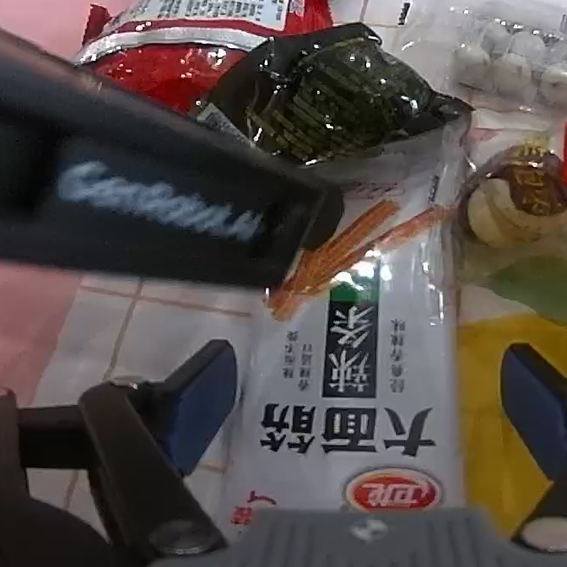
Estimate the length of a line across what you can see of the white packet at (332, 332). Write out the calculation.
Physical size ≈ 5.7 cm
Edge pixels: (251, 332), (455, 332)
Apparent size = 455 - 251 = 204 px
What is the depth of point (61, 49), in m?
0.27
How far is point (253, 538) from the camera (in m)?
0.05
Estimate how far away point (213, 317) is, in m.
0.19
